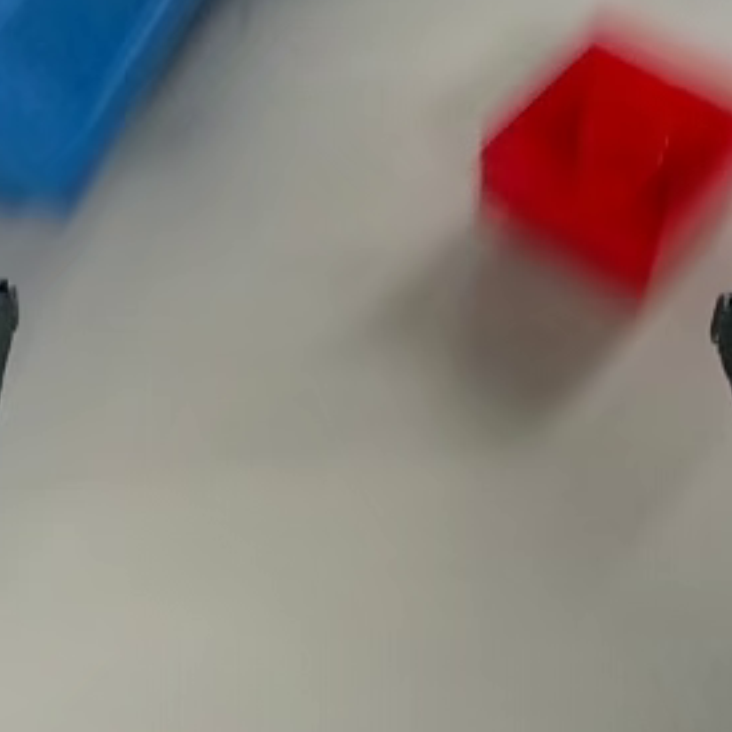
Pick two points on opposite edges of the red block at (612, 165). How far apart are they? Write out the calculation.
True size ≈ 4.0 cm
Endpoints: (538, 256), (696, 65)
Size in the image = √((696 - 538)² + (256 - 65)²) = 248 px
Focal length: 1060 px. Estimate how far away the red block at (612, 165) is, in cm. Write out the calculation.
Distance from the camera = focal length × true size / size in the image = 1060 × 4.0 / 248 = 17.1 cm
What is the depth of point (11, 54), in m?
0.170
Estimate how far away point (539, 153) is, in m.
0.167
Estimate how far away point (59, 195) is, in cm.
18.0
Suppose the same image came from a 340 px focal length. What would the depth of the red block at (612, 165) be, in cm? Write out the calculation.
Distance from the camera = focal length × true size / size in the image = 340 × 4.0 / 248 = 5.5 cm
